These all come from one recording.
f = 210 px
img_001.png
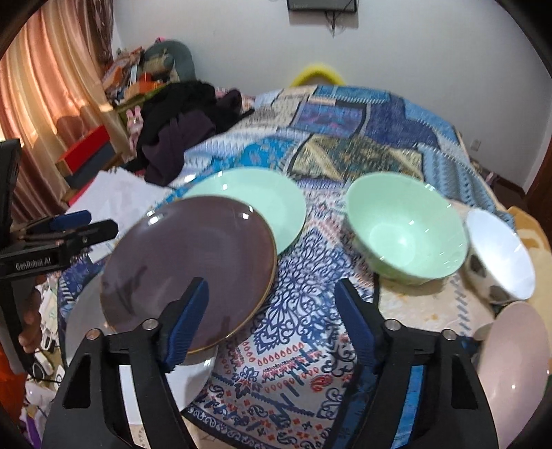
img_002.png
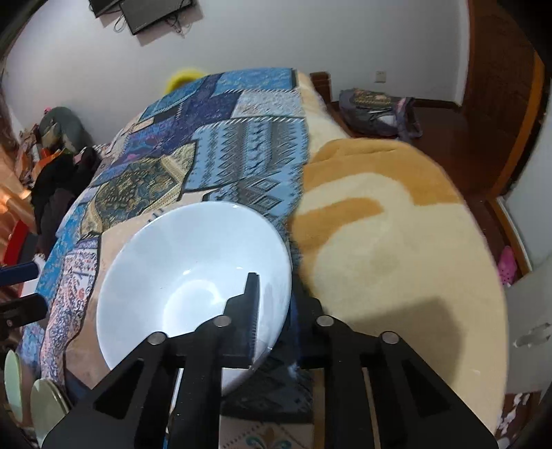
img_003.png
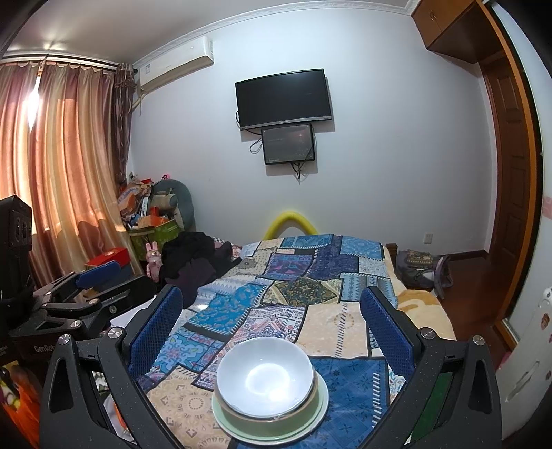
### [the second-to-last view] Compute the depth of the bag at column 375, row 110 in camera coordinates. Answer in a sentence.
The bag at column 375, row 110 lies at roughly 36.4 in from the camera.

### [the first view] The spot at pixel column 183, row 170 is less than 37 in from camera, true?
yes

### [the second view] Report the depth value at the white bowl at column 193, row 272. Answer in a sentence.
Relative to the camera, the white bowl at column 193, row 272 sits at a depth of 6.7 in.

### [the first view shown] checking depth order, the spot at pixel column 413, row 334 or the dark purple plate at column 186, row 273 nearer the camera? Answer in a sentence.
Between the spot at pixel column 413, row 334 and the dark purple plate at column 186, row 273, the lens is nearest to the spot at pixel column 413, row 334.

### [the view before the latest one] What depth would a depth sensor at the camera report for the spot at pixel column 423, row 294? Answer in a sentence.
The spot at pixel column 423, row 294 is at a depth of 3.5 in.

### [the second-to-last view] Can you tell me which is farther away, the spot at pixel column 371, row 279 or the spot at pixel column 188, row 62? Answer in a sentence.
Comparing the spot at pixel column 371, row 279 with the spot at pixel column 188, row 62, the object at greater depth is the spot at pixel column 188, row 62.

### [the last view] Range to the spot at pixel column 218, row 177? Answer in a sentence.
Seen from the camera, the spot at pixel column 218, row 177 lies at a depth of 70.7 in.

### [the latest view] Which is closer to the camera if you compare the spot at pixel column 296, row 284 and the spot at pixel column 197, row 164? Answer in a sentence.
Between the spot at pixel column 296, row 284 and the spot at pixel column 197, row 164, the one closer to the camera is the spot at pixel column 296, row 284.

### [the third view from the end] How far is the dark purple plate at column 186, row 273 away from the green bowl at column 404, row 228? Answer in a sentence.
The 3D distance between the dark purple plate at column 186, row 273 and the green bowl at column 404, row 228 comes to 10.0 in.

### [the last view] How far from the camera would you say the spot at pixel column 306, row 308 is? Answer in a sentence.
In camera coordinates, the spot at pixel column 306, row 308 has a depth of 21.8 in.

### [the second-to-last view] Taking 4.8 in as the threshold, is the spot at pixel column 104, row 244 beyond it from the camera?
yes

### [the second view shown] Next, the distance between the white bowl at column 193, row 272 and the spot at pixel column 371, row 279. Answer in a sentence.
From the white bowl at column 193, row 272 to the spot at pixel column 371, row 279 it is 5.4 in.

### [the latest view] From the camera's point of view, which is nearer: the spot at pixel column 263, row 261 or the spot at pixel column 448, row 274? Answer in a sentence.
Weighing the spot at pixel column 263, row 261 against the spot at pixel column 448, row 274 for camera distance, the nearer is the spot at pixel column 263, row 261.

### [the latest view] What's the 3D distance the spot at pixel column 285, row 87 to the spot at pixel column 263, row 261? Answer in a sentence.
As the crow flies, the spot at pixel column 285, row 87 to the spot at pixel column 263, row 261 is 51.5 in.

